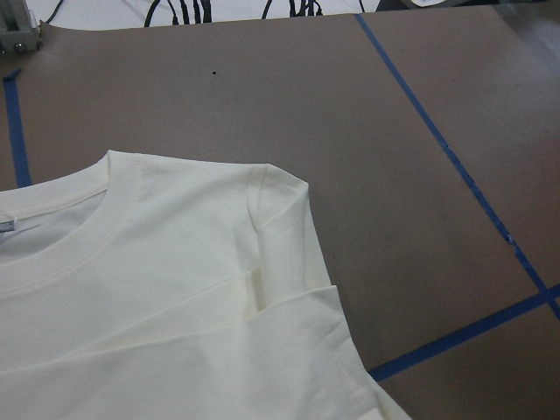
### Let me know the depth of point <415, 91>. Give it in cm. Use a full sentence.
Point <415, 91> lies at roughly 47.6 cm from the camera.

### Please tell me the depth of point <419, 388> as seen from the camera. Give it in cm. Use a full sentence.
The distance from the camera to point <419, 388> is 30.5 cm.

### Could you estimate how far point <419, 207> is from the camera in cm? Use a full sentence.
Along the camera's viewing axis, point <419, 207> is 39.1 cm out.

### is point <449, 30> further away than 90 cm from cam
no

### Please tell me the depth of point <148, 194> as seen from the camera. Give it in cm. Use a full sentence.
Point <148, 194> appears at a camera distance of 33.6 cm.

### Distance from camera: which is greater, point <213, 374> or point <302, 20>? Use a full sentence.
Seen from the camera, of point <213, 374> and point <302, 20> the further one is point <302, 20>.

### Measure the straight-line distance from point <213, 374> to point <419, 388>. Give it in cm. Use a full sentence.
A string stretched from point <213, 374> to point <419, 388> would measure 15.4 cm.

